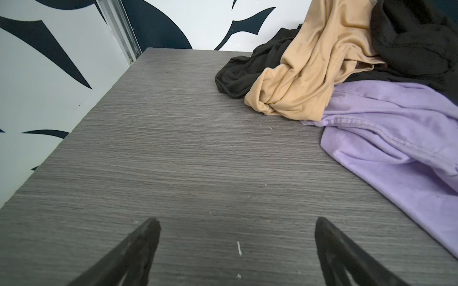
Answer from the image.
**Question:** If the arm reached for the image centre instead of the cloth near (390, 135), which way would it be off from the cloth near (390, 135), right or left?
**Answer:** left

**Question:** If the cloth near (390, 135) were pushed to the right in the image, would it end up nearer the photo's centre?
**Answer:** no

